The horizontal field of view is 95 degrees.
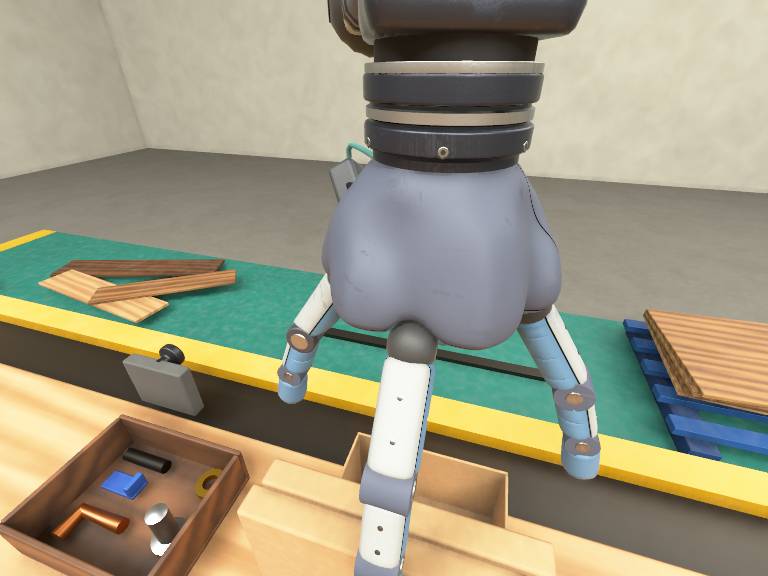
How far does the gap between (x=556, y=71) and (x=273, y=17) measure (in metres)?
3.799

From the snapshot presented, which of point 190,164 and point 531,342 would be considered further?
point 190,164

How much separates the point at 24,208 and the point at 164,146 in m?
3.262

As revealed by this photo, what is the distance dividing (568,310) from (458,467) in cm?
206.6

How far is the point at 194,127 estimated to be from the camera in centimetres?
605.7

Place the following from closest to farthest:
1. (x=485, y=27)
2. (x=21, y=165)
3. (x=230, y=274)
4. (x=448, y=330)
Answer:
1. (x=485, y=27)
2. (x=448, y=330)
3. (x=230, y=274)
4. (x=21, y=165)

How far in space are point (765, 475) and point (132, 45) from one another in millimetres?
7999

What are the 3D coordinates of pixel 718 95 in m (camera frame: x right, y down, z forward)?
(3.725, -2.144, 3.946)

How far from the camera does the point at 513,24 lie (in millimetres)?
91

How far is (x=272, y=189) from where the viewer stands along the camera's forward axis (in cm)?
430.5

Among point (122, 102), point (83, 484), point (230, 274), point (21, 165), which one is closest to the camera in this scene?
point (83, 484)

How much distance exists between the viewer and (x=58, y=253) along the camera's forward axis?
2.776 metres

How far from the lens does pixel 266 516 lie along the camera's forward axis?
0.173 metres

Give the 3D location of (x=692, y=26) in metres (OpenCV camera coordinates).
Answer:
(3.254, -2.758, 3.737)

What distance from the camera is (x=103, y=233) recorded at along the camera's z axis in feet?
10.271

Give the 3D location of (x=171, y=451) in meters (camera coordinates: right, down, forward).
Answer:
(-0.273, 0.210, 0.455)

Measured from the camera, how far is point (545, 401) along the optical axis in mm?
1552

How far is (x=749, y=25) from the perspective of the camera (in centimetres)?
361.6

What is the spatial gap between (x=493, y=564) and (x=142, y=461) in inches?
17.88

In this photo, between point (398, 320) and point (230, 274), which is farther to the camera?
point (230, 274)

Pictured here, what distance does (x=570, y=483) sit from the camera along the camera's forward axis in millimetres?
461

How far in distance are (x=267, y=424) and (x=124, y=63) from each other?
7.761 metres

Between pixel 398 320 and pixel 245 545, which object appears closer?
pixel 398 320
